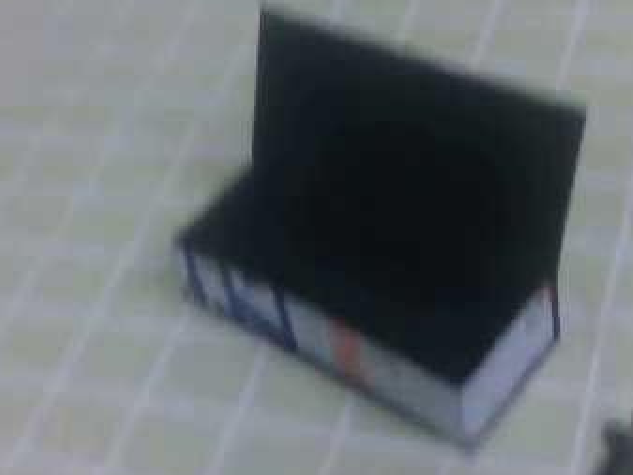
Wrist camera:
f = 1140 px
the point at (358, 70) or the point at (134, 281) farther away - the point at (134, 281)
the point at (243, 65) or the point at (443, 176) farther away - the point at (243, 65)
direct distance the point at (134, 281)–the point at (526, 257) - 7.9 inches
